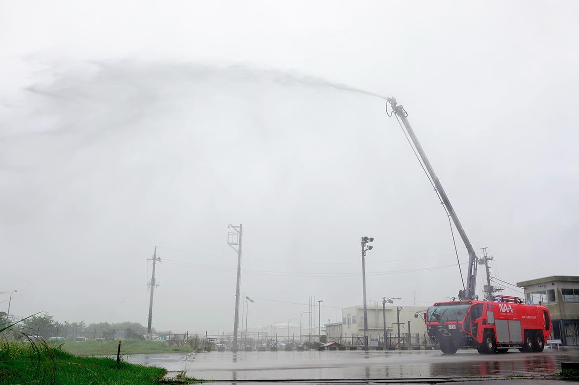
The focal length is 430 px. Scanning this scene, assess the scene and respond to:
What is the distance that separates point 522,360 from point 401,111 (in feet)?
47.7

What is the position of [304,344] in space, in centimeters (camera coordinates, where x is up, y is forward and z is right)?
(-1690, 4822, 164)

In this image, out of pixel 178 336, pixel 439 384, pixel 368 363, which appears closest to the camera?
pixel 439 384

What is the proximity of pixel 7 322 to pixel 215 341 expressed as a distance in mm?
60381

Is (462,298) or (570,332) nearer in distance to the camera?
(462,298)

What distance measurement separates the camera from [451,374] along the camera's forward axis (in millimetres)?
10344

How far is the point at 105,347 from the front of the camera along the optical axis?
87.7 ft

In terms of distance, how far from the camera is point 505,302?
2542cm

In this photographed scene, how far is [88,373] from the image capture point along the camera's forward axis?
6875mm

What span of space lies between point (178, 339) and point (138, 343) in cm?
776

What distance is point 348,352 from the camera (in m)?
28.7

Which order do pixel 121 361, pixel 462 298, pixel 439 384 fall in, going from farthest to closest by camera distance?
pixel 462 298
pixel 121 361
pixel 439 384

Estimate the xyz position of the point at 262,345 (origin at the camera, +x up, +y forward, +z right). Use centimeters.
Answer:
(-1594, 4494, -284)

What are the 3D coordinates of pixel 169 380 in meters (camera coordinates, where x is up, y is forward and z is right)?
(-3.96, 9.09, -2.52)

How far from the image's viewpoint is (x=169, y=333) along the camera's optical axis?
131 ft

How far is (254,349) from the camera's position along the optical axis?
38.9 m

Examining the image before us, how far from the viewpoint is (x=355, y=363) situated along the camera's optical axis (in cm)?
1541

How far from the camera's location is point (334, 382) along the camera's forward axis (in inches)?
356

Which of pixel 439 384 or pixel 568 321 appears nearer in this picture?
pixel 439 384

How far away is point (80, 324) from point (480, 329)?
161 ft

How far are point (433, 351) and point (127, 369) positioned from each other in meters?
25.2

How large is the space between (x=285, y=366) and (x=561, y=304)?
43.0m
